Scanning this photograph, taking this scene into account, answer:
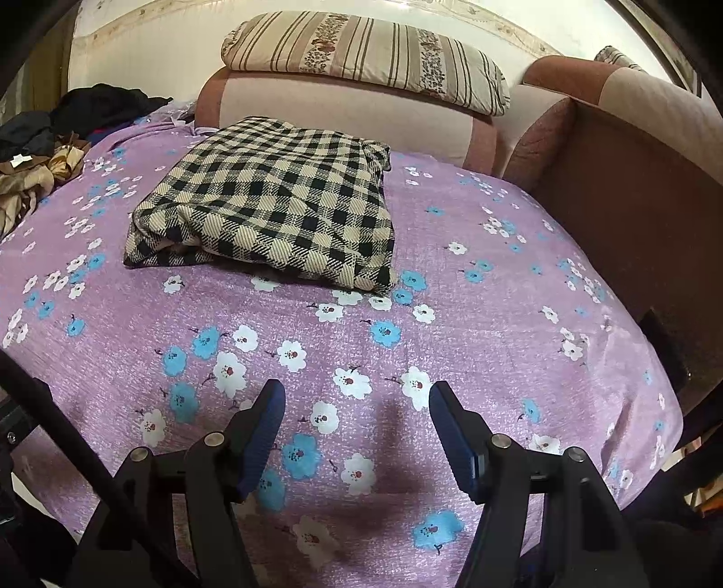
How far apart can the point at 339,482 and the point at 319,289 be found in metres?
0.136

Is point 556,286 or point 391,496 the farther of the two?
point 556,286

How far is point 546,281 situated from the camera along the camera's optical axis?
28.8 cm

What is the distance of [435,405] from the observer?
108 millimetres

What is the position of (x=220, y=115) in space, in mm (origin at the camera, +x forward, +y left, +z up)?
(491, 334, 480)

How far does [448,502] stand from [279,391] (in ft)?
0.343

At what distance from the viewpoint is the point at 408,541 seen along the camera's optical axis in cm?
10.0

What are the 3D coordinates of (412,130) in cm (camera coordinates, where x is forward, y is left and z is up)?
(55.3, -13.3, 43.1)

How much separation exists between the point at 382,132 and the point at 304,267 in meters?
0.543

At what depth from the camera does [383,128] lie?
54.8 centimetres

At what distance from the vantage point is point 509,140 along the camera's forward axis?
0.574 metres

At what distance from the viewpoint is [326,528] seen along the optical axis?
100 mm

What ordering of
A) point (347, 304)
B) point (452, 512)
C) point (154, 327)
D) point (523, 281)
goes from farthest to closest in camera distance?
point (523, 281) → point (347, 304) → point (154, 327) → point (452, 512)

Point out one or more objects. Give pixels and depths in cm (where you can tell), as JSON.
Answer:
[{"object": "folded checked garment", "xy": [271, 213], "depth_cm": 20.7}, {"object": "pillow", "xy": [361, 54]}]

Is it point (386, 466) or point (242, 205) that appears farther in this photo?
point (242, 205)

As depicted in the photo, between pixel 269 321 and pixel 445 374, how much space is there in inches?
4.63

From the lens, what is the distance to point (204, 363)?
14.1cm

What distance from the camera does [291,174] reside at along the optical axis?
230mm
